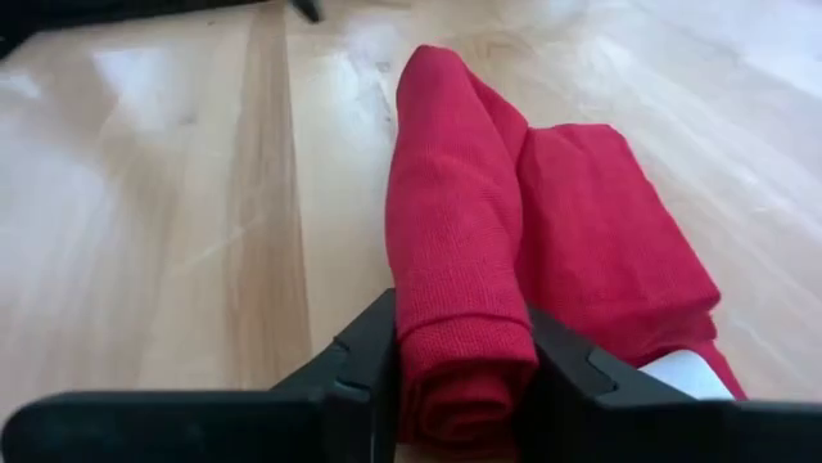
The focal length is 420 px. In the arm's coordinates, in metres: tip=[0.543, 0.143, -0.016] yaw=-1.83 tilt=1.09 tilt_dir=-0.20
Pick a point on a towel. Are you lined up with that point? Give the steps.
Towel: at (504, 194)
Going straight down, the gripper lands at: (453, 303)
Error right in the picture ≈ 0.013 m
Error up in the picture ≈ 0.013 m
Picture right, in the arm's axes = (cos(yaw), sin(yaw)) = (cos(-1.83), sin(-1.83)) = (-0.256, -0.967)
Picture up, in the arm's axes = (-sin(yaw), cos(yaw)) = (0.967, -0.256)
Move = error right × picture right + error up × picture up = 0.013 × (-0.256, -0.967) + 0.013 × (0.967, -0.256) = (0.009, -0.016) m
Goal = tip + move = (0.543, 0.143) + (0.009, -0.016) = (0.552, 0.127) m
Length of the move = √(0.009² + (-0.016)²) = 0.018 m
Lined up (within 0.02 m)? 0.018 < 0.02, so yes
